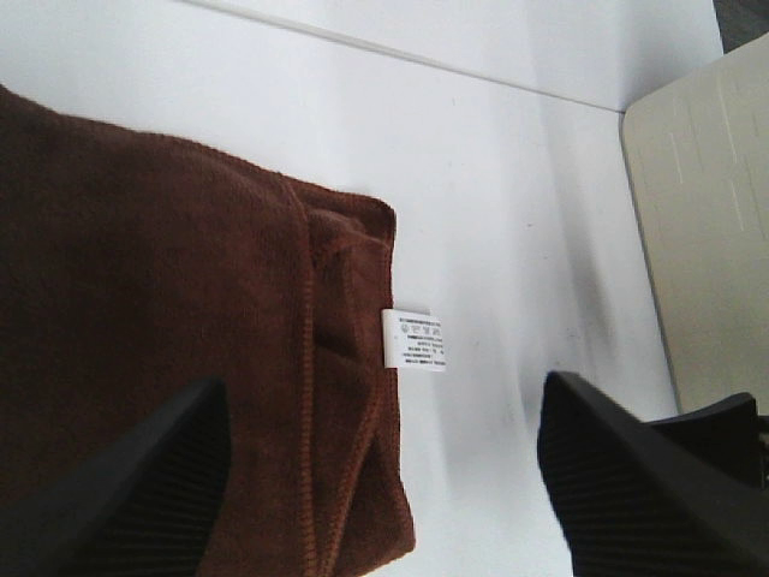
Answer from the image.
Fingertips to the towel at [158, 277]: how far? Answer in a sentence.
The straight-line distance between the gripper tips and the towel at [158, 277] is 110 millimetres.
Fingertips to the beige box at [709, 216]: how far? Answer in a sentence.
The straight-line distance between the gripper tips and the beige box at [709, 216] is 327 millimetres.
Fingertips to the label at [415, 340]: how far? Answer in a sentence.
The straight-line distance between the gripper tips and the label at [415, 340] is 140 millimetres.
